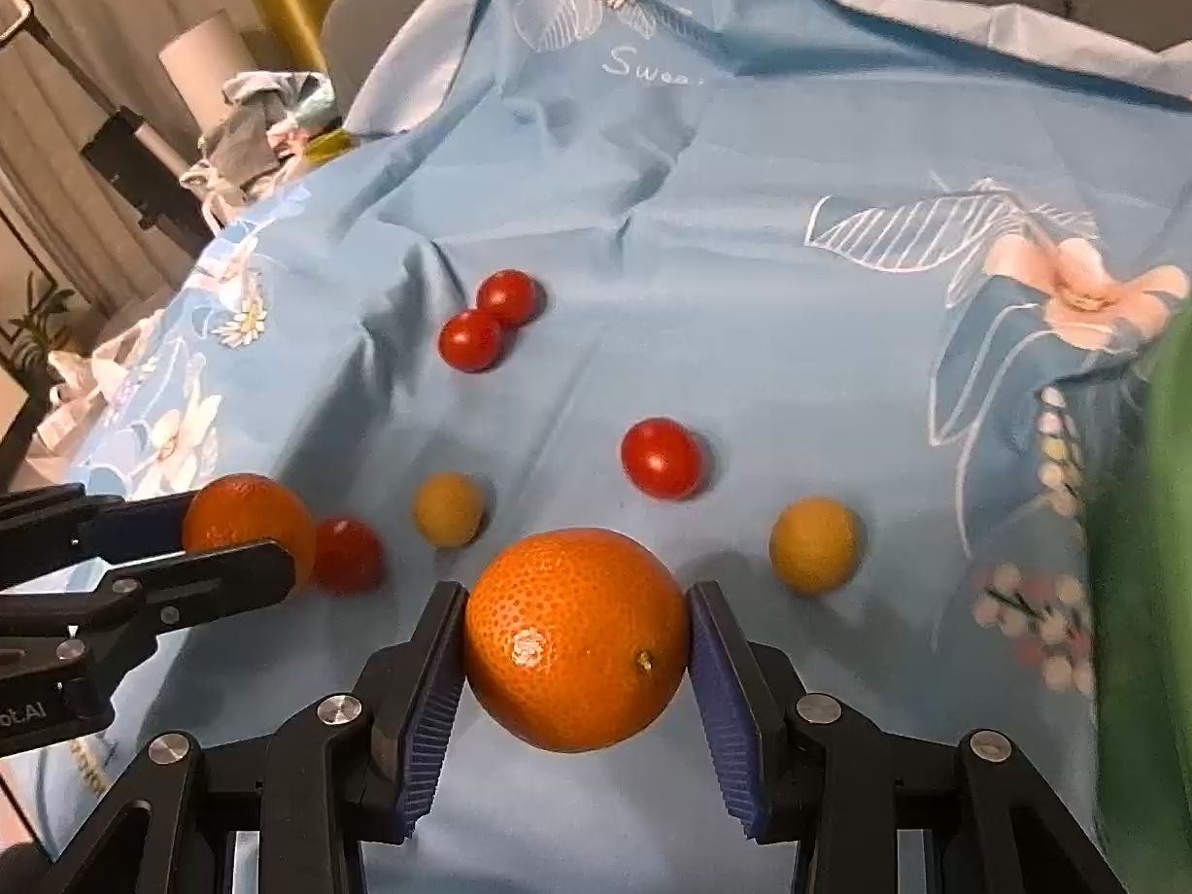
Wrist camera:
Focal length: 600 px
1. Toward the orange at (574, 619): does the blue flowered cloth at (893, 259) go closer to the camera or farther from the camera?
Closer
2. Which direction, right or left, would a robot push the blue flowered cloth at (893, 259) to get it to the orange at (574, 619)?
Left
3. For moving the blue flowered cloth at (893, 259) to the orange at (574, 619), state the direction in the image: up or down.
Down
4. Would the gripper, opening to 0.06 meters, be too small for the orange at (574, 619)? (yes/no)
No
